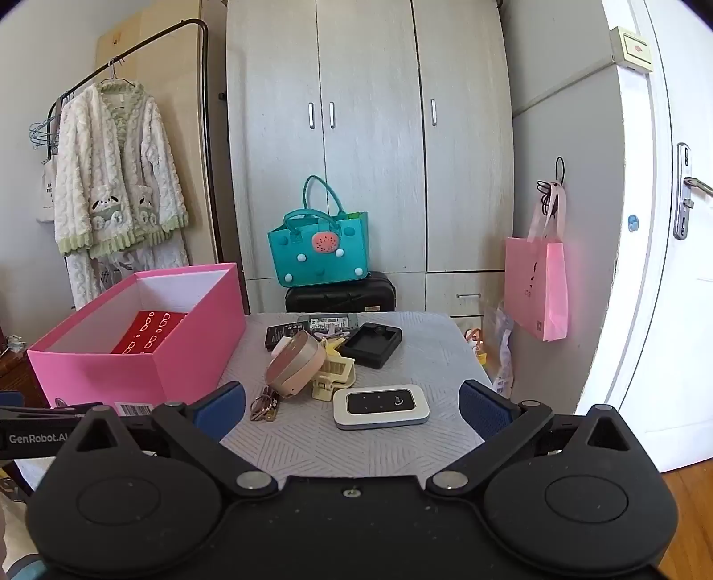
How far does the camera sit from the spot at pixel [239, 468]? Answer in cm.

5.9

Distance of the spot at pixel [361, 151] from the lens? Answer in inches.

42.6

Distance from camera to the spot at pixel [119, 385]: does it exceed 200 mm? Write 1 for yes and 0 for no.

1

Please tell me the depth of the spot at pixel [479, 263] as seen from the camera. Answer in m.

1.228

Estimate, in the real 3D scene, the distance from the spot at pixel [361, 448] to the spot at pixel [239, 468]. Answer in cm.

25.9

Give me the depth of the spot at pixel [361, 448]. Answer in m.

0.296

